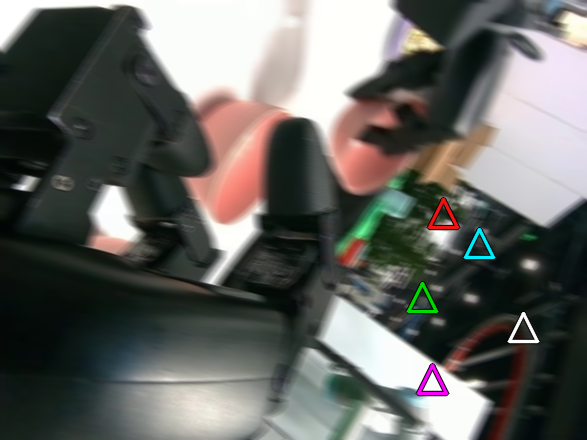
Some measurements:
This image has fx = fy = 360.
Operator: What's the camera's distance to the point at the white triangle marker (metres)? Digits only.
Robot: 4.25
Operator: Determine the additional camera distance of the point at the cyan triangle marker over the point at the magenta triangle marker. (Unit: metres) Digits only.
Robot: 2.58
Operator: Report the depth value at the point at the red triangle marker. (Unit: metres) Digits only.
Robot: 3.77
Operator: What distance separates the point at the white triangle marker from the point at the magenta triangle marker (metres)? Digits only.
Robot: 2.51
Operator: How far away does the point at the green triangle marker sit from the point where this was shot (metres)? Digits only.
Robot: 5.21
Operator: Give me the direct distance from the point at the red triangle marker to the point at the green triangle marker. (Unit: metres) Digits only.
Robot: 1.88
